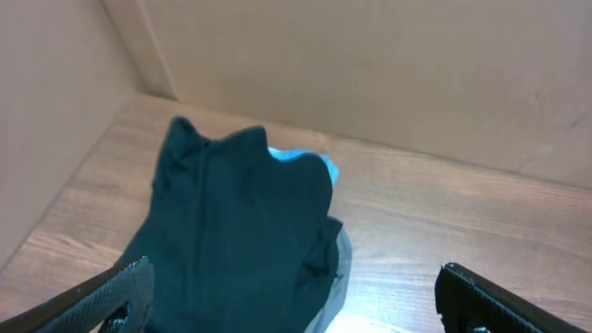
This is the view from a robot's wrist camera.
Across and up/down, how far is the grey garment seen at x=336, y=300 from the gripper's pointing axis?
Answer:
right 5.8 cm, down 29.9 cm
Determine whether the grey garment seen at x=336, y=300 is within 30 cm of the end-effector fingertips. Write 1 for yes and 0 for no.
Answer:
0
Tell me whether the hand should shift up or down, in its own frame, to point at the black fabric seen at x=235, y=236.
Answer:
down
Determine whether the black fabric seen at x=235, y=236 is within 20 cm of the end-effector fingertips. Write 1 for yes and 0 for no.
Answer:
0
